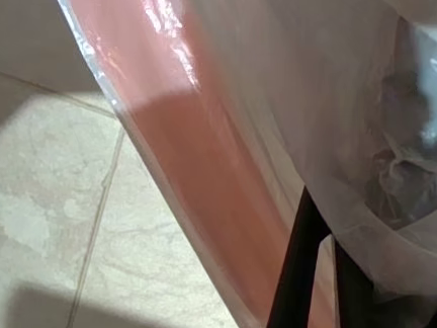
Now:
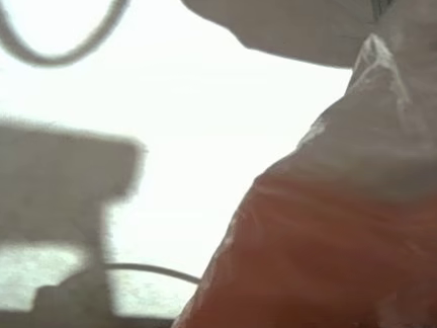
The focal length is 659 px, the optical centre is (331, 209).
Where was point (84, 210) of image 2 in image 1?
out of view
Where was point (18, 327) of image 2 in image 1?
out of view
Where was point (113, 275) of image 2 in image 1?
out of view
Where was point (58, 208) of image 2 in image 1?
out of view
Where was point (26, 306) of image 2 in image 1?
out of view
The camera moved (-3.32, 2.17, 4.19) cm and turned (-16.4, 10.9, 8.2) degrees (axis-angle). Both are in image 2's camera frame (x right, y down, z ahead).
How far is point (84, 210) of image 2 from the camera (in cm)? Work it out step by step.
Same point in image 1: out of view, so can't triangulate
Estimated depth ≈ 42.3 cm
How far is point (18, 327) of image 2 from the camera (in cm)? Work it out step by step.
Same point in image 1: out of view, so can't triangulate
Estimated depth ≈ 47.4 cm
